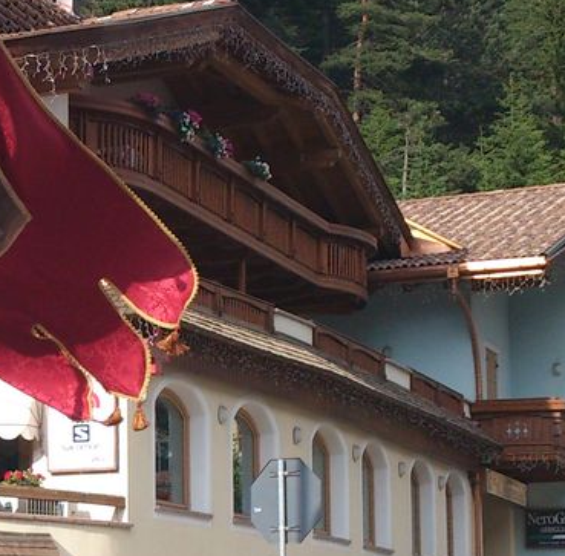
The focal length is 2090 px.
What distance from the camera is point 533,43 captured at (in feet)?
265

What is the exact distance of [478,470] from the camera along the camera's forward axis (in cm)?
3669

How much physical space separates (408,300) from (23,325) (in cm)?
1810

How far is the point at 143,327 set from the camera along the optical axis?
76.4ft

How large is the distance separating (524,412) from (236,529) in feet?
35.7

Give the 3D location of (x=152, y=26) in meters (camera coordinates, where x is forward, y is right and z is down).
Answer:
(26.75, -1.65, -3.18)

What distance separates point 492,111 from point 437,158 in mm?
7583

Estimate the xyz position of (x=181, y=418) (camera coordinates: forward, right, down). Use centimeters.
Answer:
(2653, -129, 179)

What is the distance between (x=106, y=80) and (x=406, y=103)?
45.4m

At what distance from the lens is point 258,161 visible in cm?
3156

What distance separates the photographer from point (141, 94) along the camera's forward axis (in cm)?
2795

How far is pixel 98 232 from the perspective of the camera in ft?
68.0

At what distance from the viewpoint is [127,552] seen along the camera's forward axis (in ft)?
80.0

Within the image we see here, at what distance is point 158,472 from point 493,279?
40.3ft

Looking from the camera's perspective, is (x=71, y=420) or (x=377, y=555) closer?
(x=71, y=420)

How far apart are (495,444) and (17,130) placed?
18386 mm

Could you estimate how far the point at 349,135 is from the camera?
109 feet

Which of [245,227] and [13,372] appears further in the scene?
[245,227]

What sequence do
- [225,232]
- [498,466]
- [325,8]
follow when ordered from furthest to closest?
[325,8], [498,466], [225,232]

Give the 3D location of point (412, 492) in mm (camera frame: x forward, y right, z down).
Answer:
(34029, 2126, 3495)

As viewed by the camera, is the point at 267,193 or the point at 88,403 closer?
the point at 88,403

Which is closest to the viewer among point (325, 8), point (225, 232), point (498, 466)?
point (225, 232)

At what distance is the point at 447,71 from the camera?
76180 mm
